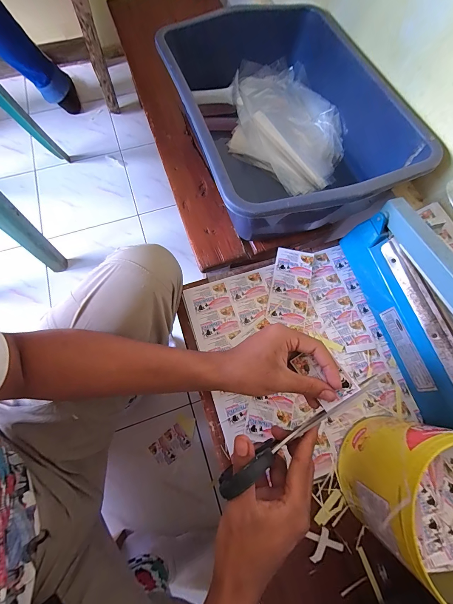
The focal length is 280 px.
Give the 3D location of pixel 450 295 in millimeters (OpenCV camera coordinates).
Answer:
(285, -10, 357)

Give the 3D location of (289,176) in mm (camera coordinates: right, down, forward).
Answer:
(131, -266, 566)

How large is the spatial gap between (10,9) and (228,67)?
74.6 cm

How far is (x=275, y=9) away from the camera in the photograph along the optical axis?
0.548 m

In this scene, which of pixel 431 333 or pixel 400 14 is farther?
pixel 400 14

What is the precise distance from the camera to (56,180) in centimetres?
91.8

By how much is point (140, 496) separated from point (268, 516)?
495mm

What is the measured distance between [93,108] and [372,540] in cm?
141.9

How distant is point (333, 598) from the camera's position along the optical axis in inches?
14.33

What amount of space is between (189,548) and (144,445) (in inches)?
8.47

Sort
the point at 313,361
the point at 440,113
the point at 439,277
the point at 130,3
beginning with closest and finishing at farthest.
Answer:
the point at 313,361 → the point at 439,277 → the point at 440,113 → the point at 130,3

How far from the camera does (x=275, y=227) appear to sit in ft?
1.776

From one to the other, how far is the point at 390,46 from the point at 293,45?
0.761 ft

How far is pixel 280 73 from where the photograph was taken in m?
0.643

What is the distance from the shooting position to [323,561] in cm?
37.2

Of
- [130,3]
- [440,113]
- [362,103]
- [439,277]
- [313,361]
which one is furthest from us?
[130,3]

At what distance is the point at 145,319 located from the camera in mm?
376

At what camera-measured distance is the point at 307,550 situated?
377mm

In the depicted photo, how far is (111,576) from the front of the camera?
0.396 m

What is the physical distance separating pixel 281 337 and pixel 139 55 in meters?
0.899

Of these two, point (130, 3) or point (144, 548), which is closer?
point (144, 548)

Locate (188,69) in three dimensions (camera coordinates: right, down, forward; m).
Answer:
(-0.090, -0.562, 0.629)

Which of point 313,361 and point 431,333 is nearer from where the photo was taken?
point 313,361
